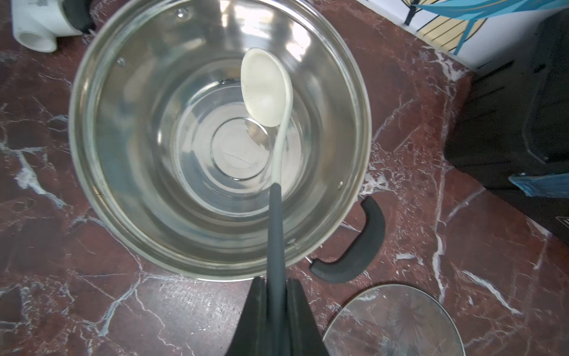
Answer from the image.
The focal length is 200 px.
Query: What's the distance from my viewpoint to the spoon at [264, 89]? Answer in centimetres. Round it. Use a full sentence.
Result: From where the picture was taken, the spoon at [264, 89] is about 22 cm away.
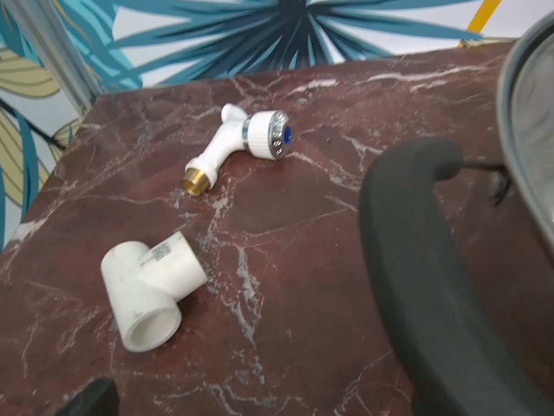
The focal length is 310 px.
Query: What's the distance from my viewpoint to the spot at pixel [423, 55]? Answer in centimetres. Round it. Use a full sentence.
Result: From where the picture was taken, the spot at pixel [423, 55] is about 36 cm away.
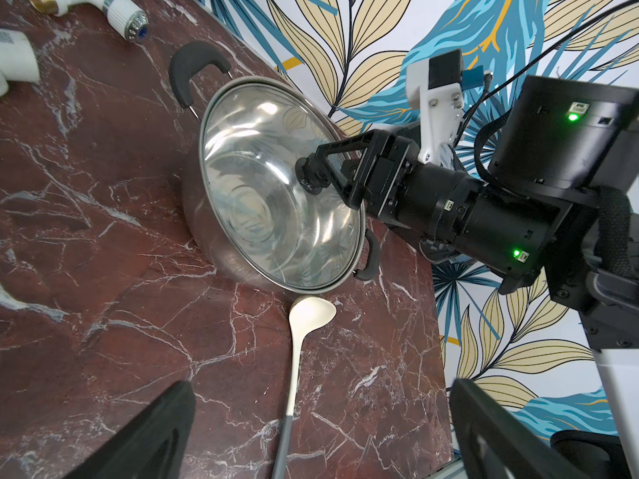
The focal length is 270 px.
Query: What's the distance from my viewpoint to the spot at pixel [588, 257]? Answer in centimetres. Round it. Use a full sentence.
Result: From where the picture was taken, the spot at pixel [588, 257] is about 17 cm away.
